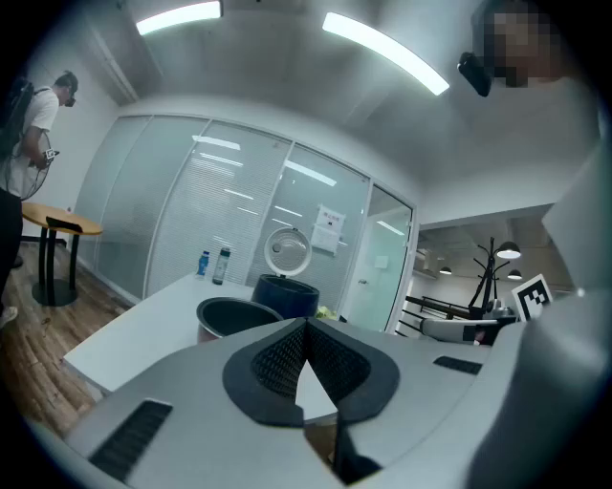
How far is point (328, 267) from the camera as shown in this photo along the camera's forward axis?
158.4cm

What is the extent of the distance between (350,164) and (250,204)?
1.326 meters

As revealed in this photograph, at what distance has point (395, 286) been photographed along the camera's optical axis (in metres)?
1.930

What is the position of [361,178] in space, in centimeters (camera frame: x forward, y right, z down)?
(173.1, 76.0, -90.5)

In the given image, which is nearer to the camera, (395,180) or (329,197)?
(329,197)

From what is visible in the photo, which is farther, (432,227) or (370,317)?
(370,317)

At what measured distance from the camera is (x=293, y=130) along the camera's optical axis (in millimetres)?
1517

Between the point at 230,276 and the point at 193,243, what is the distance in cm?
50.4

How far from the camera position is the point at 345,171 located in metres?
1.673

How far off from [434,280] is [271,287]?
20.212 feet

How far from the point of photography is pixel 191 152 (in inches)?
47.84

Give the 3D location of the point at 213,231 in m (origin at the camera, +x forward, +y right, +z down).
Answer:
(1.279, -0.885, -0.146)

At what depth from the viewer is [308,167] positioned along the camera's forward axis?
154.9 centimetres

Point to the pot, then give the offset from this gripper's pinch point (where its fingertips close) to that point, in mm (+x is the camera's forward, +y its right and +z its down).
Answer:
[231, 314], offset (287, -232, 158)

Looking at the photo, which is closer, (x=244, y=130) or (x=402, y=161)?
(x=244, y=130)

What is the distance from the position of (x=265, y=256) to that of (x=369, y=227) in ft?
5.752

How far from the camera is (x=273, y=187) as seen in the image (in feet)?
4.723

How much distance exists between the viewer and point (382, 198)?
74.35 inches
